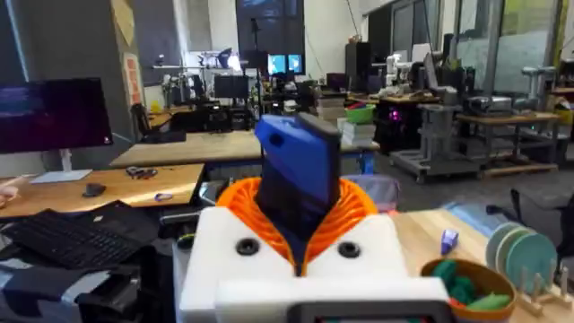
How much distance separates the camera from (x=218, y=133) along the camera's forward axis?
2.617 metres

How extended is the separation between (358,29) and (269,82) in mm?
2310

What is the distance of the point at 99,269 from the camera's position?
39.0cm

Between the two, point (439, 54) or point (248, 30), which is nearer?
point (439, 54)

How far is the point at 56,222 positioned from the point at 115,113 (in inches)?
82.66

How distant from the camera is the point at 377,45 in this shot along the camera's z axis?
19.727ft

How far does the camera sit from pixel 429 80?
4210mm

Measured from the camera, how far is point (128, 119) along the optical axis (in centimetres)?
269.1

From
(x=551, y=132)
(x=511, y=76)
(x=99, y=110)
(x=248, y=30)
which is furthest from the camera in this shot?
(x=248, y=30)

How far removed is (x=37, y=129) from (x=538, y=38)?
4.950 m

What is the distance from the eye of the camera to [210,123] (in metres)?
2.840

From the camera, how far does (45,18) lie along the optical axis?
2.391m

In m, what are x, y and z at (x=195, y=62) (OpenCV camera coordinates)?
(-1.430, -1.419, 4.910)

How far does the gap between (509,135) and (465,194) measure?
1474 mm

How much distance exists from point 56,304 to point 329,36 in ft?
20.427

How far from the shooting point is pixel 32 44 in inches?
94.25

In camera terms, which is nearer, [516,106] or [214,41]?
[516,106]

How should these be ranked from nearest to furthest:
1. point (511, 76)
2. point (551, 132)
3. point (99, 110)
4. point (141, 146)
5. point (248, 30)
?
point (99, 110)
point (141, 146)
point (551, 132)
point (511, 76)
point (248, 30)

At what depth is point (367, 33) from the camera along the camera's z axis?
626.3 centimetres

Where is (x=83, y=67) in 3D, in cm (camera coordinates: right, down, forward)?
(-159.9, -69.2, 253.4)

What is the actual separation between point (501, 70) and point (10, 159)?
17.182ft

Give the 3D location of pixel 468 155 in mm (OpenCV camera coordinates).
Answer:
(2149, -17, 3965)
